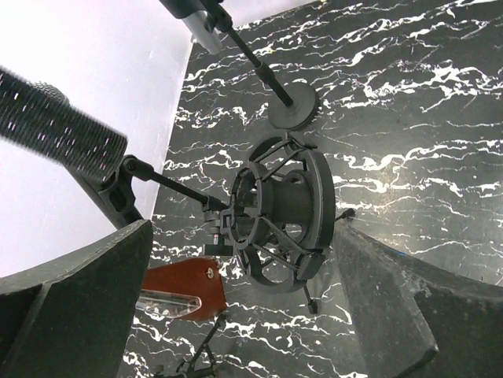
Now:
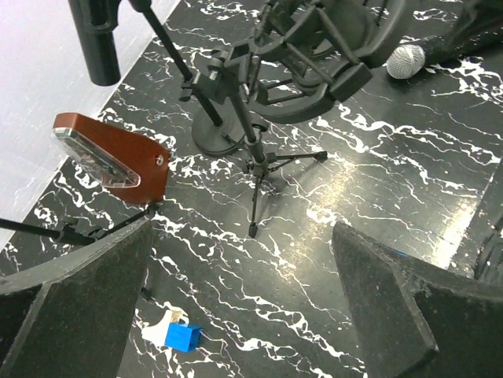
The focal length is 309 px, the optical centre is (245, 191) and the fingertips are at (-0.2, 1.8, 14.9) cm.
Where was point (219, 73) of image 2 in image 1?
[220, 236]
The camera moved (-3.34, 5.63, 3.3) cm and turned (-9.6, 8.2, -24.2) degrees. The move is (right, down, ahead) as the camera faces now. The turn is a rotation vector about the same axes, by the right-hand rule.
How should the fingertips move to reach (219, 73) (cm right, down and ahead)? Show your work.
In image 1: (220, 236)
Lens distortion: small
Without the rotation = (220, 236) rotated by (9.6, -8.2, 24.2) degrees = (170, 162)
Disparity in y = 162 - 73 = 89 px
Pixels from centre = 162 - 191 = -29 px
Depth = (focal length × move down - pixels from centre × move ahead) / disparity = (309 × 5.63 - (-29) × 3.3) / 89 = (1739.67 - (-95.7)) / 89 = 1835.37 / 89 = 20.6 cm
Right of the camera = (x - centre x) × depth / focal length = (219 - 245) × 20.6 / 309 = -1.7 cm
Down from the camera = (y - centre y) × depth / focal length = (73 - 191) × 20.6 / 309 = -7.9 cm
Offset = (right, down, depth) - fingertips = (-1.7, -7.9, 20.6) - (-0.2, 1.8, 14.9) = (-1.5, -9.7, 5.7) cm
Is that point where the fingertips would close? no
